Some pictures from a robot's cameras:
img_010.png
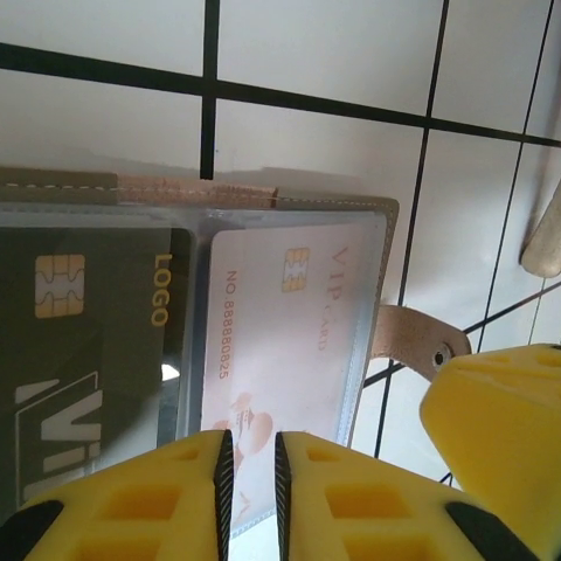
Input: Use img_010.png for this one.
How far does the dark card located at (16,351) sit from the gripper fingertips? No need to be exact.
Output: 5 centimeters.
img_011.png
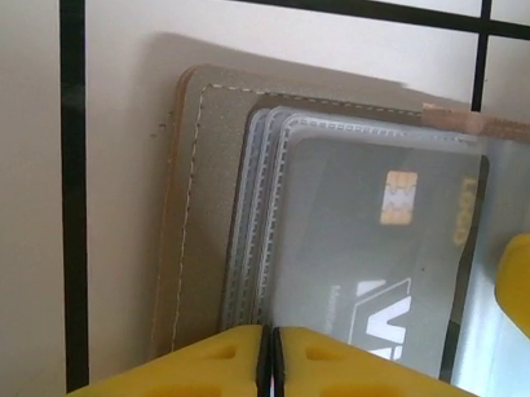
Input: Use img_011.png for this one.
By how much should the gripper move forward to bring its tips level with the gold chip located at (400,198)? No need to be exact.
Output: 2 centimeters.
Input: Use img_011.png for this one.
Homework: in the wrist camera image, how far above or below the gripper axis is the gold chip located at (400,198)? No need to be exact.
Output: Up 2 centimeters.
